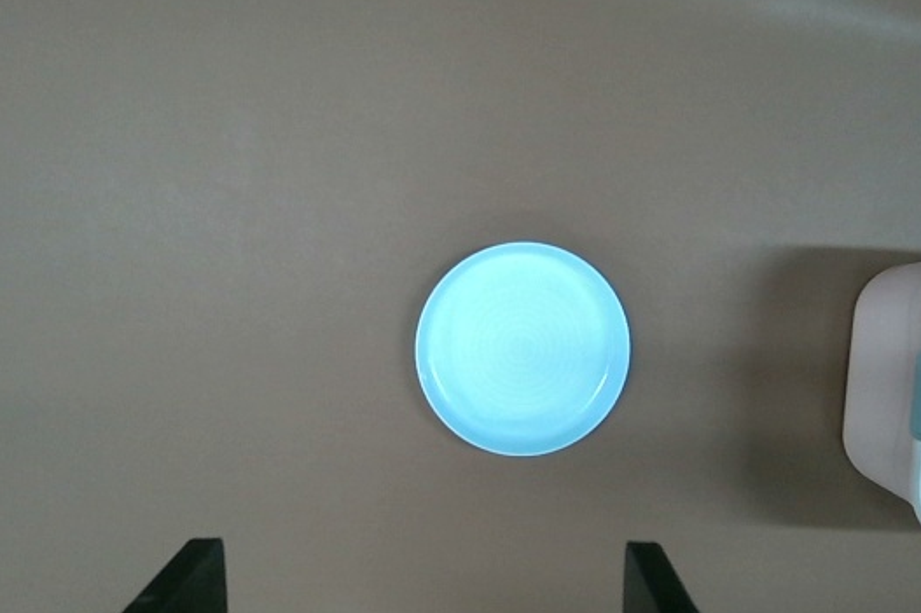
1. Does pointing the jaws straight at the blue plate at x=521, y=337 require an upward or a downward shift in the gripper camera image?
Up.
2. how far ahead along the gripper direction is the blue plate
43.8 centimetres.
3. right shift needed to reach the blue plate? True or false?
True.
